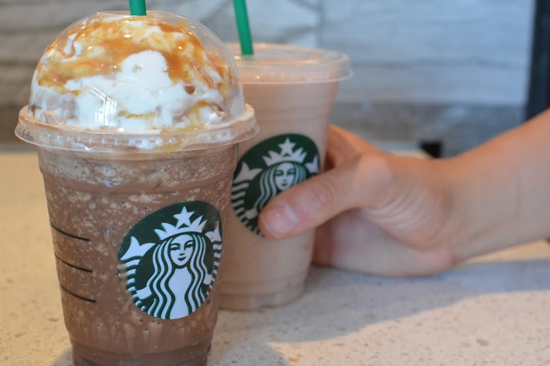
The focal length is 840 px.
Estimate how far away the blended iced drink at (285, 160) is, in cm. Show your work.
Endpoints: (289, 46), (279, 306)
Real size ≈ 13.3 cm
Size in the image = √((289 − 279)² + (306 − 46)²) = 260 px
Distance = focal length × real size ÷ size in the image = 840 × 13.3 ÷ 260 = 43.0 cm
